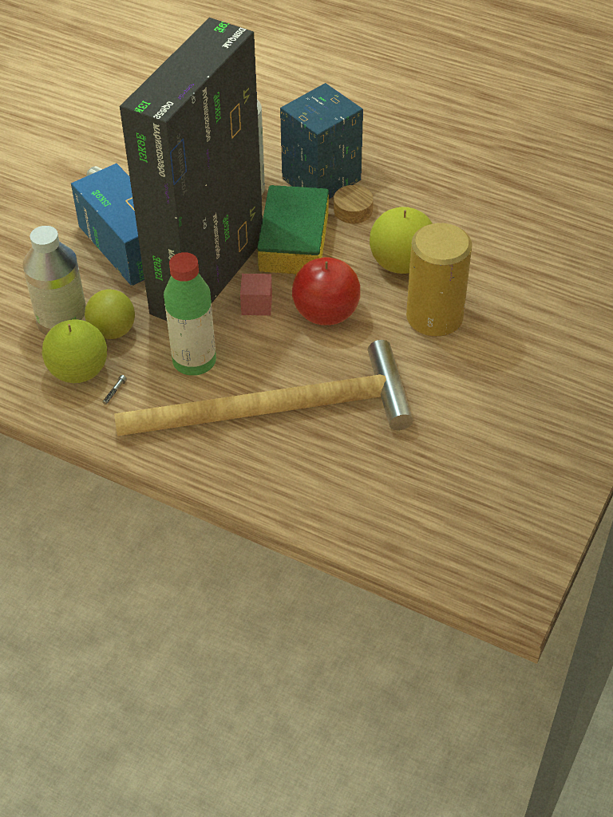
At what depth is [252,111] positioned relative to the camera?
1465 millimetres

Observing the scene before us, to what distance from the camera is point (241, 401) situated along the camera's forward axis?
143.2cm

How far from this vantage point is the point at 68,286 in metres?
1.474

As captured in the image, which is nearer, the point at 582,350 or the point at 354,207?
the point at 582,350

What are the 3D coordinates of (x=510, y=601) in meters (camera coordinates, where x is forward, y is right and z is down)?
(1.301, 0.200, 0.189)

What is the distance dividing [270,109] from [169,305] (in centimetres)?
48.8

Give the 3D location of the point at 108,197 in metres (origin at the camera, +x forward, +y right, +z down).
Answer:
(1.574, -0.235, -0.250)

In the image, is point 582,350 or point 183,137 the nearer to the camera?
point 183,137

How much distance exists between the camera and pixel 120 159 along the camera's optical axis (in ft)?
5.666

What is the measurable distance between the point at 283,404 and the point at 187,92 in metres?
0.344

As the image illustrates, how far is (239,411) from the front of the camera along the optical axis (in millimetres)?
1432

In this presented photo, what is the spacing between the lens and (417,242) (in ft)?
4.751

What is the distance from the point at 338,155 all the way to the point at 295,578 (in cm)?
71.7

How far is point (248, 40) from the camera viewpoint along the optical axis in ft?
4.569

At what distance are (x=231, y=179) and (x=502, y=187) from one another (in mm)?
390

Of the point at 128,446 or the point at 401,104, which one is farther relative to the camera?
the point at 401,104

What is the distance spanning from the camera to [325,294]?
1483 mm
